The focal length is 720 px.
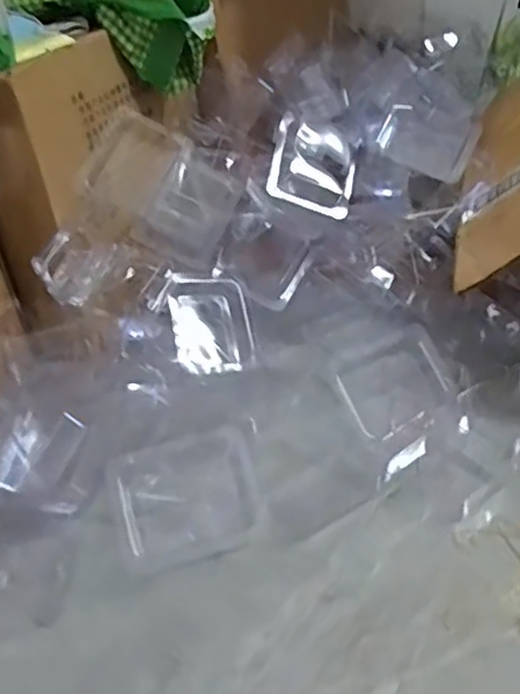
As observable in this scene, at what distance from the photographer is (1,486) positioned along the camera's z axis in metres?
0.526

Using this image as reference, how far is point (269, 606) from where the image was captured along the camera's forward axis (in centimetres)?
45.0

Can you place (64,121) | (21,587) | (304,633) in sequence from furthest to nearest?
(64,121) → (21,587) → (304,633)

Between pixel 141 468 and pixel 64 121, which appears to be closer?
pixel 141 468

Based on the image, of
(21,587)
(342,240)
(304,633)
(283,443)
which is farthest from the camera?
(342,240)

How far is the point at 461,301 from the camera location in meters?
0.667

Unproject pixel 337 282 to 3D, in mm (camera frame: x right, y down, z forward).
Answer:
(74, -62, 682)

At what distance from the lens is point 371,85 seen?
2.278ft

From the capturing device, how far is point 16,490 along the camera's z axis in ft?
1.734

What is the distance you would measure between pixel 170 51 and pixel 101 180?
0.142m

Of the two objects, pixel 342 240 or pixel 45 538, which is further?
pixel 342 240

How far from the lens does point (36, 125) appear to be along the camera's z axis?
576 mm

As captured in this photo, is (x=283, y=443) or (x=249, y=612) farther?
(x=283, y=443)

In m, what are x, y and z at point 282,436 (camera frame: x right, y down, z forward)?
(0.017, 0.066, 0.550)

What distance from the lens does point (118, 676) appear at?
1.408 ft

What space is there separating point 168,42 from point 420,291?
336mm

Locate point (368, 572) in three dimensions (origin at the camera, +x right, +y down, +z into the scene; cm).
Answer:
(6.8, 14.0, 46.2)

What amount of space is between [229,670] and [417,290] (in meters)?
0.388

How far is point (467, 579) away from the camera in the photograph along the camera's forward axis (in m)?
0.447

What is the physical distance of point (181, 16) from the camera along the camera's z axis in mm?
643

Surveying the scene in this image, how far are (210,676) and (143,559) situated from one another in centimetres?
9.4

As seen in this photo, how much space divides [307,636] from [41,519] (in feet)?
0.682

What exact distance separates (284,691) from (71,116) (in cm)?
47.0
